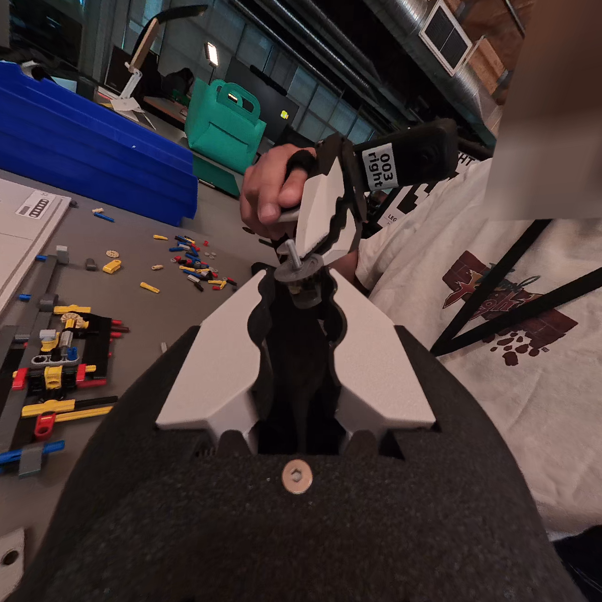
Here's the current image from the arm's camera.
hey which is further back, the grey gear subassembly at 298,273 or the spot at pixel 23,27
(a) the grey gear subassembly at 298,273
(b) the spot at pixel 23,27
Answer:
(b) the spot at pixel 23,27
